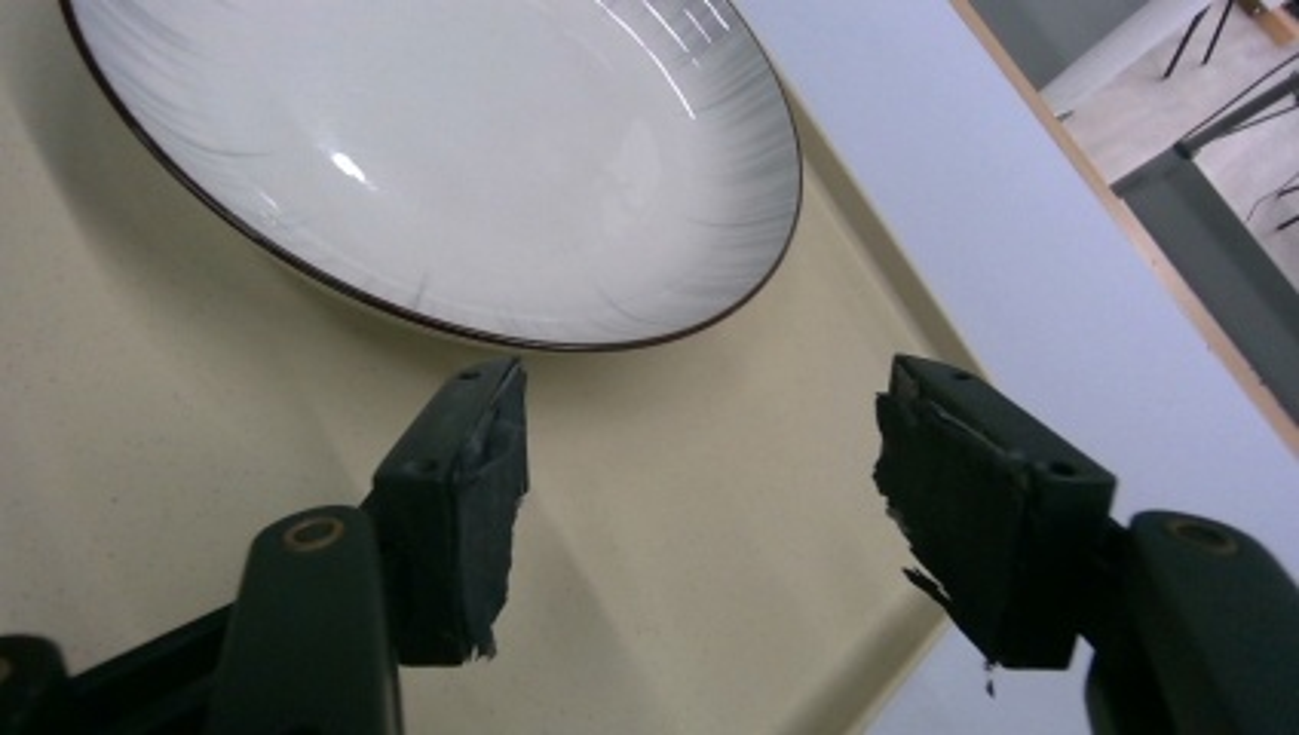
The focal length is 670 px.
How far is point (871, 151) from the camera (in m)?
0.297
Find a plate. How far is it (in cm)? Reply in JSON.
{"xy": [513, 160], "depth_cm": 18.9}
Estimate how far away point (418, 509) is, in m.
0.069
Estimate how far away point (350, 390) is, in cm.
14.5
